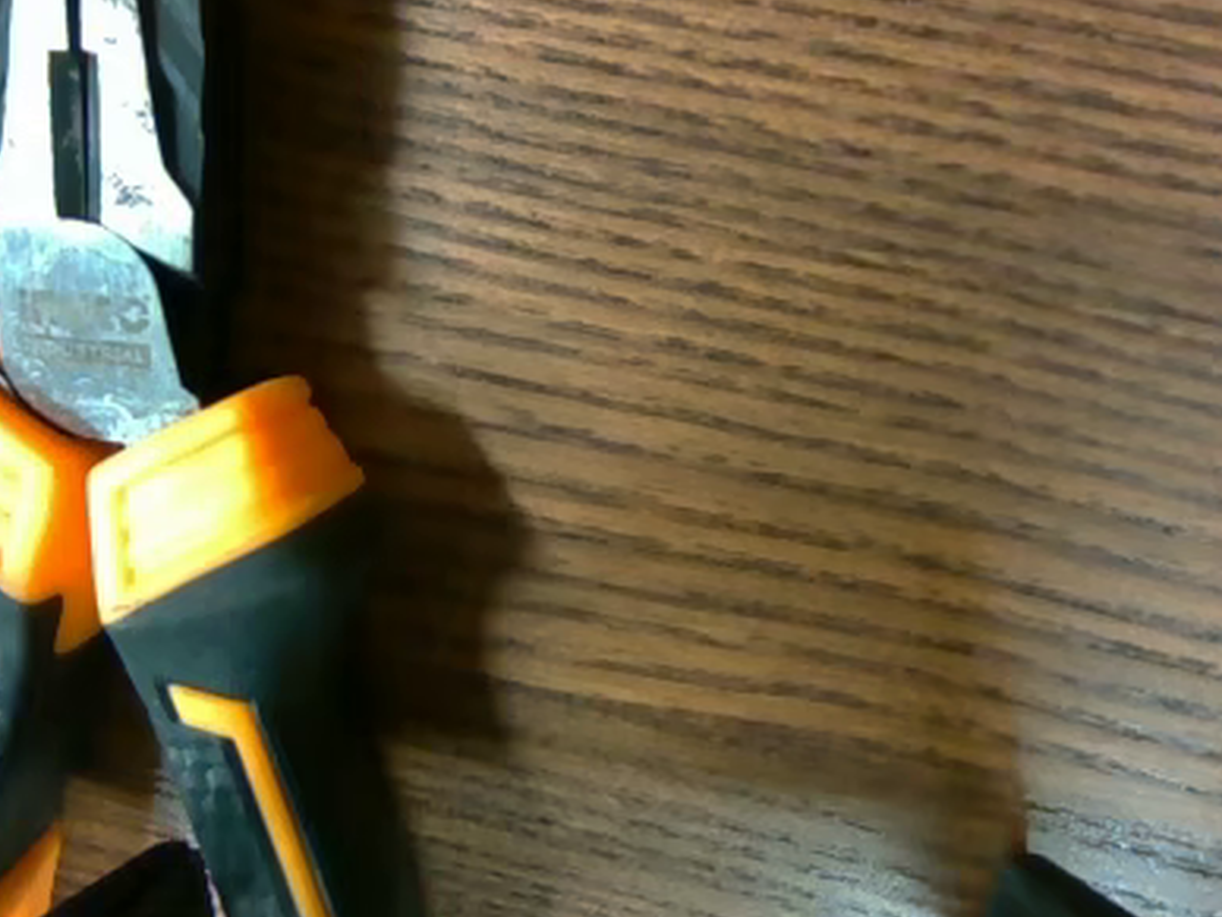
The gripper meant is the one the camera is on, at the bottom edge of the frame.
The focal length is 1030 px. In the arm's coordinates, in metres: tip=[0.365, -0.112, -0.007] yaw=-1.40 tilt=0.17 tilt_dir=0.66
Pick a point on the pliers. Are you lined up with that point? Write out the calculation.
Pliers: pixel (86, 515)
Going straight down, the gripper lands at: (602, 857)
Offset right in the image ≈ -0.039 m
Offset up in the image ≈ 0.038 m
Image right, in the arm's axes = (cos(yaw), sin(yaw)) = (cos(-1.40), sin(-1.40)) = (0.170, -0.985)
Image up, in the arm's axes = (-sin(yaw), cos(yaw)) = (0.985, 0.170)
Move = offset right × image right + offset up × image up = -0.039 × (0.170, -0.985) + 0.038 × (0.985, 0.170) = (0.031, 0.045) m
Target = tip + move = (0.365, -0.112) + (0.031, 0.045) = (0.396, -0.067) m
Distance to move = √(0.031² + 0.045²) = 0.055 m
Lined up (within 0.02 m)? 0.055 ≥ 0.02, so no
